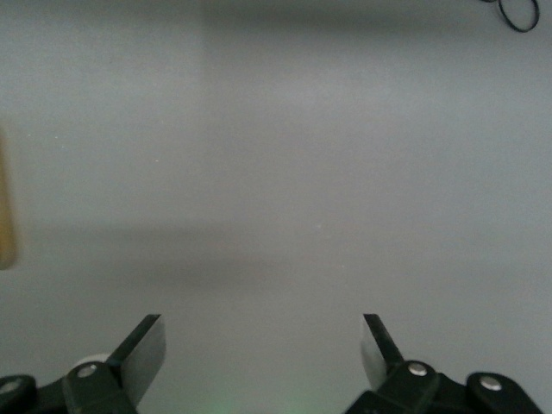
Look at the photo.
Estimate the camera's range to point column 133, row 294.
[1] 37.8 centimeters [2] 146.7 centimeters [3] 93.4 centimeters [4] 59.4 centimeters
4

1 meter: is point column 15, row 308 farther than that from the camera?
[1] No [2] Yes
1

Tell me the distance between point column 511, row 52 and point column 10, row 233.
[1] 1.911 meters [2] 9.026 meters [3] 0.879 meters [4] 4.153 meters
3

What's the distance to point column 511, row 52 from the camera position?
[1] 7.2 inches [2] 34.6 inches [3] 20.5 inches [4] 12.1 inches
3

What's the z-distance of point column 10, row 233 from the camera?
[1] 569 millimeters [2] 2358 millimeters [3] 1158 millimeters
1

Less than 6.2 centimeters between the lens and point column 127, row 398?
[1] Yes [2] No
2

